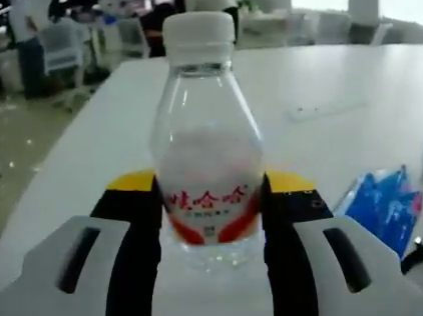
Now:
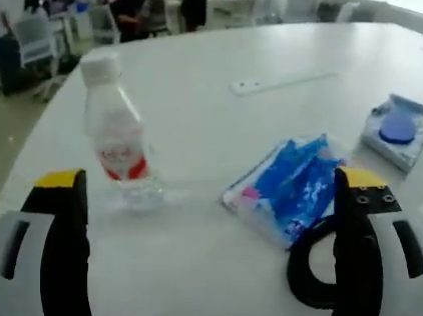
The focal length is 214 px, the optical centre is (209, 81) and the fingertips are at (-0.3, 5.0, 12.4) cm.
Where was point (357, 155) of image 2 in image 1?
[422, 183]
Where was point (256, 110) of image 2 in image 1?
[316, 136]
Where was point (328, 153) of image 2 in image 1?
[407, 186]
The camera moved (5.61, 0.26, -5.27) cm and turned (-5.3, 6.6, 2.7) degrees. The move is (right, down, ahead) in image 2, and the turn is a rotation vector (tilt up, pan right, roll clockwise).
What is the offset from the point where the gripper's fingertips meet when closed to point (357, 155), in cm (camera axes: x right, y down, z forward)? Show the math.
Match in image 1: (422, 183)
Lens distortion: too large to triangulate
Depth ≈ 24.4 cm
Right of the camera ≈ 21.6 cm
Down from the camera ≈ 10.8 cm
Offset = (right, down, depth) − fingertips = (21.6, 10.8, 24.4) − (-0.3, 5.0, 12.4) = (21.9, 5.8, 12.0) cm
Between the fingers? no
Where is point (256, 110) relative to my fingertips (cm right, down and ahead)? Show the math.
Match in image 1: (316, 136)
Lens distortion: too large to triangulate
Depth ≈ 37.8 cm
Right of the camera = (x − centre x) × depth ÷ focal length = (256 − 209) × 37.8 ÷ 214 = 8.3 cm
Down from the camera = (y − centre y) × depth ÷ focal length = (110 − 81) × 37.8 ÷ 214 = 5.1 cm
Offset = (right, down, depth) − fingertips = (8.3, 5.1, 37.8) − (-0.3, 5.0, 12.4) = (8.6, 0.1, 25.4) cm
Between the fingers? no
